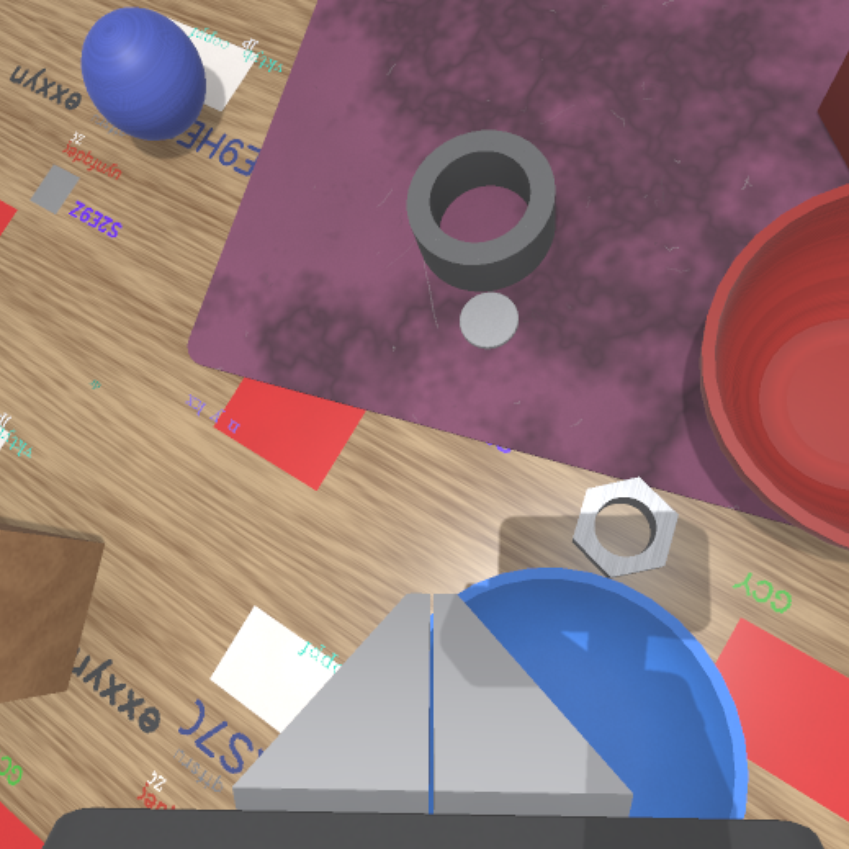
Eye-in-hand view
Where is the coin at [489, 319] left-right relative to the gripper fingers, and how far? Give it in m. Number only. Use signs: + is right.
+0.019
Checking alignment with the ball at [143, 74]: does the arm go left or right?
left
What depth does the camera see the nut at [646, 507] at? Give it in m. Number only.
0.194
